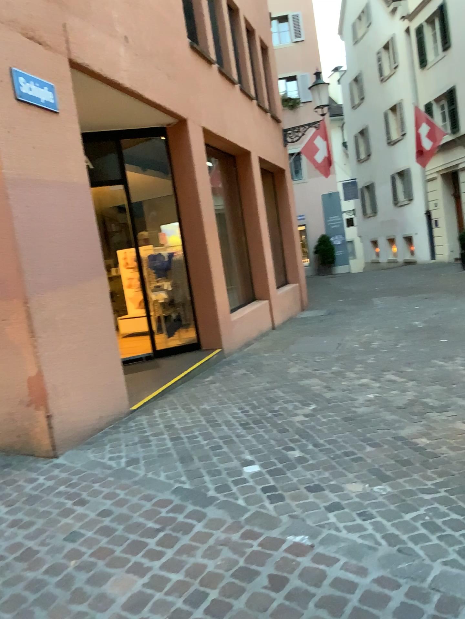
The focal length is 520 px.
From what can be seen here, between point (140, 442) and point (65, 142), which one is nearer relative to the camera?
point (140, 442)

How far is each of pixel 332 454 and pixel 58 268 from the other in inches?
88.2

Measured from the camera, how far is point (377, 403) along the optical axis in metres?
4.07

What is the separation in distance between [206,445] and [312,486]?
3.03 feet

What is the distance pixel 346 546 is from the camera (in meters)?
2.08

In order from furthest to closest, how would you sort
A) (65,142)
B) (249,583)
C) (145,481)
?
(65,142)
(145,481)
(249,583)

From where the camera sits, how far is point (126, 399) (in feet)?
14.7

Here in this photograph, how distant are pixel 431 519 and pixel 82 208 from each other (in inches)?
126

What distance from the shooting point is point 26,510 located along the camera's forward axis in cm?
269

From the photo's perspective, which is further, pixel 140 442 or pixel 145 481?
pixel 140 442

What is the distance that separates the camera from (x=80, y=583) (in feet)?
6.72

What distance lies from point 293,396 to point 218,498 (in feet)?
6.33

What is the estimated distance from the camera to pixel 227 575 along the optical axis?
198 centimetres

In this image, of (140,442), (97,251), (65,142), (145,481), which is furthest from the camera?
(97,251)

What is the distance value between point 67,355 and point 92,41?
2.68 m

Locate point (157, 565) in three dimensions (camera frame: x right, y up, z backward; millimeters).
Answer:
(-300, -1069, -2098)

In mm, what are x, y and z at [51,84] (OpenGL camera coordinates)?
(-1330, 1609, -3809)

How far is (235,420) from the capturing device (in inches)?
151

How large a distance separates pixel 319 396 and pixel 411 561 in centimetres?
242

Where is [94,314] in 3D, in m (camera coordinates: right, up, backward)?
(-1.06, -0.09, -4.02)

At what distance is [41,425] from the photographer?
3342mm

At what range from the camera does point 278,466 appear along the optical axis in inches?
115

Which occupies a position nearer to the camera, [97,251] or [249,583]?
[249,583]
